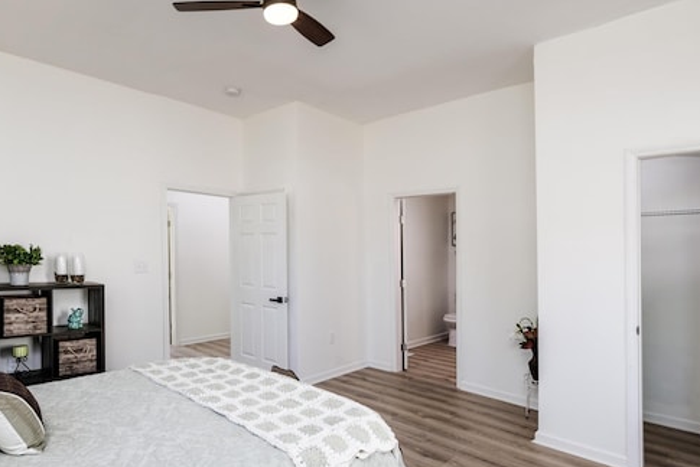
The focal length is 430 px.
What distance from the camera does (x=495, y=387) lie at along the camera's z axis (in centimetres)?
414

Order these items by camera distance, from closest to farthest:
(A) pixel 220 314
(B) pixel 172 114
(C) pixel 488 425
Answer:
(C) pixel 488 425 < (B) pixel 172 114 < (A) pixel 220 314

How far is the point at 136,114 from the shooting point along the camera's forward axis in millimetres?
4042

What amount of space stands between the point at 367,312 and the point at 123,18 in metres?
3.72

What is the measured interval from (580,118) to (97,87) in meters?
3.88

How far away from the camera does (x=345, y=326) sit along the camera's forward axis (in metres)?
4.93

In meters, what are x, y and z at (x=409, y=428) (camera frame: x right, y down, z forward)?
(0.46, 1.55, 3.36)

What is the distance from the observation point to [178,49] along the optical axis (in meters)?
3.27

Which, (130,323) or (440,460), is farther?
(130,323)

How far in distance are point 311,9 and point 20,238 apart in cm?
277

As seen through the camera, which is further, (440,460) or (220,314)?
(220,314)

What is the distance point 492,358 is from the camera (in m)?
4.19

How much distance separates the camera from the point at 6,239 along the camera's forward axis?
3.20m

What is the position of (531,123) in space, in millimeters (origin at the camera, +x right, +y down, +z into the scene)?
(1606, -969, 4017)

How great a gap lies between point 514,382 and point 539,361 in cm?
88

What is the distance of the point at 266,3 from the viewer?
83.9 inches

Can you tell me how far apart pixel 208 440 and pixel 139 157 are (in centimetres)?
327

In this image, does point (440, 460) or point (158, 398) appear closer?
point (158, 398)

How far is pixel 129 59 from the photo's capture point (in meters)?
3.41

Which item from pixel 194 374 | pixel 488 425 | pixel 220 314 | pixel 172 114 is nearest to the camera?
pixel 194 374

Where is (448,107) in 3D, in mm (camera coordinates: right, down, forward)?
(996, -1282, 4602)

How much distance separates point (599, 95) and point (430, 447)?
2683 mm

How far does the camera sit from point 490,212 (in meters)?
4.29
